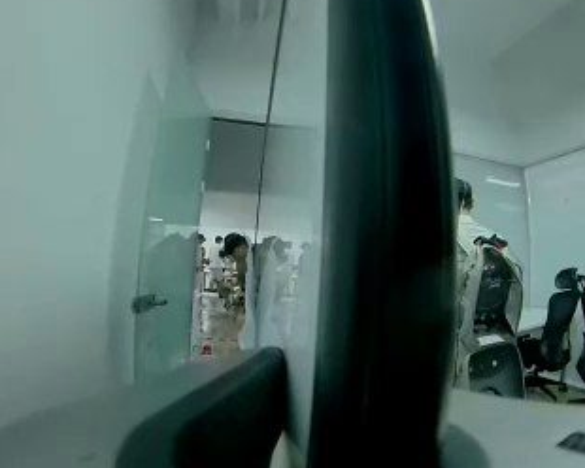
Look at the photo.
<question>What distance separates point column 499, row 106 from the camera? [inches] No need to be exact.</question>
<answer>approx. 98 inches</answer>
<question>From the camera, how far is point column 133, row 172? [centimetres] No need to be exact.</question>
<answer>approx. 132 centimetres</answer>
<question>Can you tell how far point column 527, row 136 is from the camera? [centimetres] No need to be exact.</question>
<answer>approx. 245 centimetres</answer>
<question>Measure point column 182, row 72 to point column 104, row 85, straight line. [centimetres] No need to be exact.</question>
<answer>approx. 95 centimetres</answer>
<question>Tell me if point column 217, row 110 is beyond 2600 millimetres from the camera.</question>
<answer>no</answer>
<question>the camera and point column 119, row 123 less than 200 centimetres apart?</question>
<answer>yes</answer>
